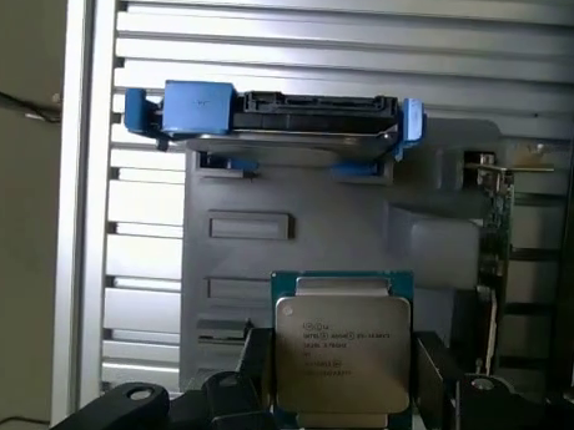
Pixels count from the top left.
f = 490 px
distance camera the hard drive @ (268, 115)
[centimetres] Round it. 19 centimetres
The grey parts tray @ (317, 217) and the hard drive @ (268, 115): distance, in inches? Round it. 6 inches
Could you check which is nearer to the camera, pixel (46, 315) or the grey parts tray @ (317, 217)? the grey parts tray @ (317, 217)
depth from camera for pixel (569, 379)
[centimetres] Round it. 32 centimetres
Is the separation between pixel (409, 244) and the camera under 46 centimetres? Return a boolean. true
